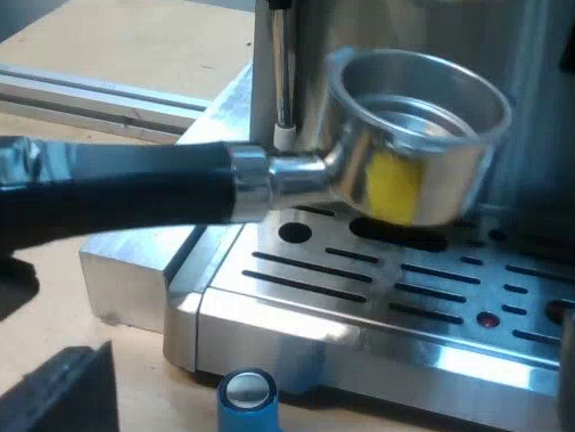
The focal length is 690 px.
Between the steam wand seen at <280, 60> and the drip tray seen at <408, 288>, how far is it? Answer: 14.5cm
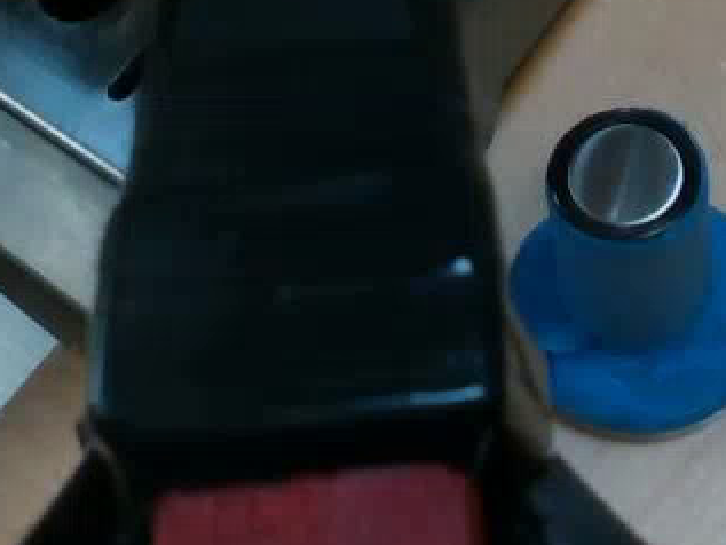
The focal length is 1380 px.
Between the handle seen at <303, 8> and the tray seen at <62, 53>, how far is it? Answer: 18.9cm
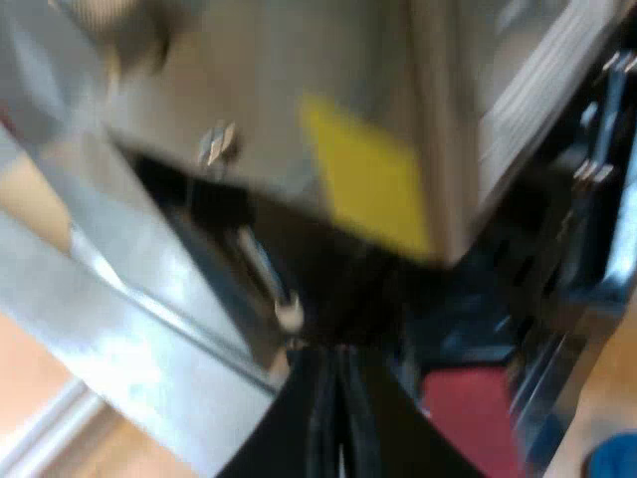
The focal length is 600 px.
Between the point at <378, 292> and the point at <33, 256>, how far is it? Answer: 22.6cm
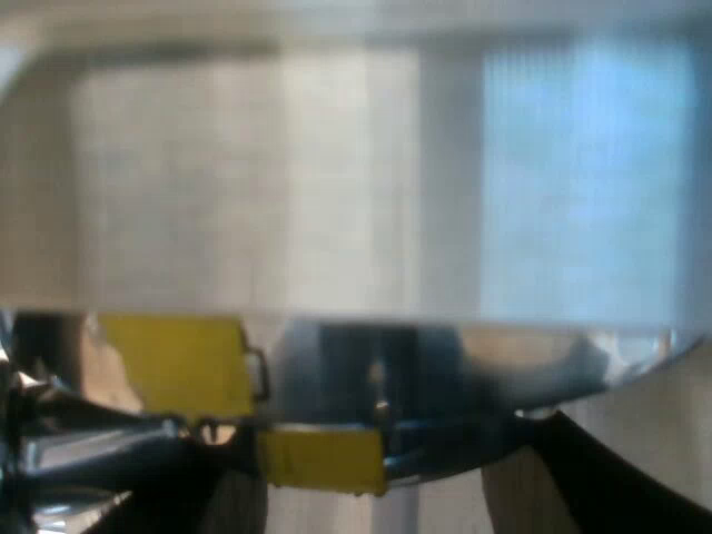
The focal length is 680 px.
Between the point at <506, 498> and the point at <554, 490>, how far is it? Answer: 2.3cm
